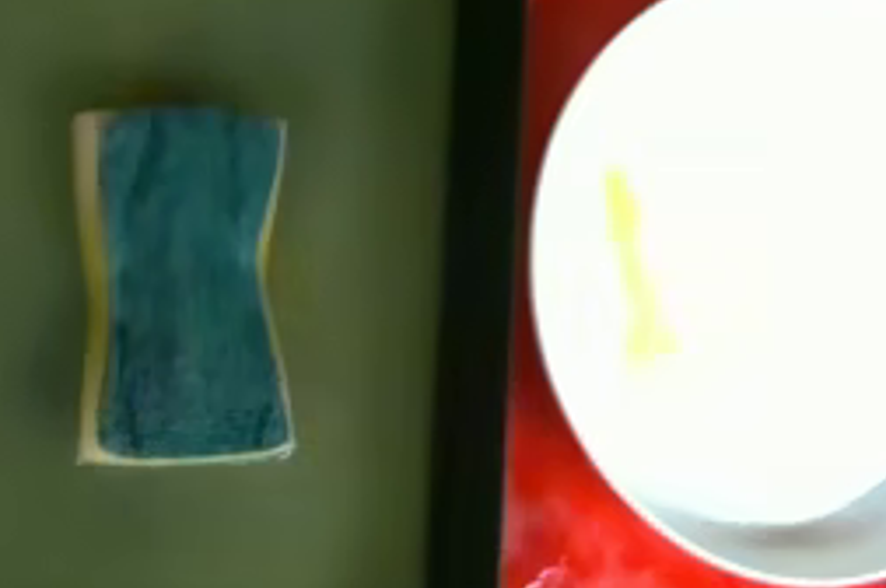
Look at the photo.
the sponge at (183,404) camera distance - 28.7 cm.
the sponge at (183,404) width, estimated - 4.4 cm.
